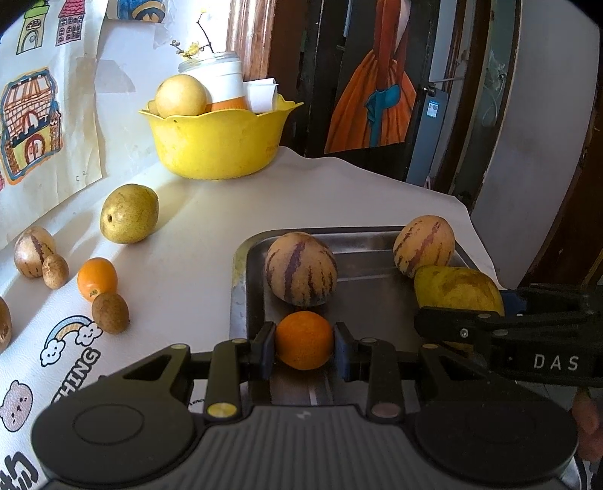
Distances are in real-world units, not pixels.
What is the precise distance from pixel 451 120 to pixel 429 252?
86.54 inches

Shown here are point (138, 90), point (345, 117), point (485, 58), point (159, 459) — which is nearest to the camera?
point (159, 459)

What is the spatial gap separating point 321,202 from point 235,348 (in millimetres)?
251

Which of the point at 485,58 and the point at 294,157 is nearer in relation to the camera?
the point at 294,157

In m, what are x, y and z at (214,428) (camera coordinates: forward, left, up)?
(0.052, 0.020, -0.037)

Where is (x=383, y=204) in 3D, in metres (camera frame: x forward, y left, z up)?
(0.340, -0.101, 0.072)

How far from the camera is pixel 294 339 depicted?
0.134m

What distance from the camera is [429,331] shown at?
145 millimetres

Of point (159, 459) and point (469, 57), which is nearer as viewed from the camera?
point (159, 459)

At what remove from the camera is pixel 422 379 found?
0.081 metres

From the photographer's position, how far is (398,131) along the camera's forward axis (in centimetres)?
102.2

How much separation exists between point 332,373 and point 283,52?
519mm

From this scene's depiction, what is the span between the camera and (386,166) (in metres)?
1.090

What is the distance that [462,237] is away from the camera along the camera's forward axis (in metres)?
0.305

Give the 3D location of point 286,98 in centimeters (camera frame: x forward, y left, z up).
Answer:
(52.5, 3.6, 34.8)

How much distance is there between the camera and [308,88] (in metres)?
0.570

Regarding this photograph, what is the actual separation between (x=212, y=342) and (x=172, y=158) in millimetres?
239

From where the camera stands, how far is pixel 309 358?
0.132 meters

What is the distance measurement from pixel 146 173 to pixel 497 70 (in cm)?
231.5

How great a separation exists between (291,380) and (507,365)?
11.2 cm

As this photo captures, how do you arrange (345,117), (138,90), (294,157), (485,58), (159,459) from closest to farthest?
(159,459), (138,90), (294,157), (345,117), (485,58)

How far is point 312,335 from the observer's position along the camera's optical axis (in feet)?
0.439

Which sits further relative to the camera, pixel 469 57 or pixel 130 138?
pixel 469 57
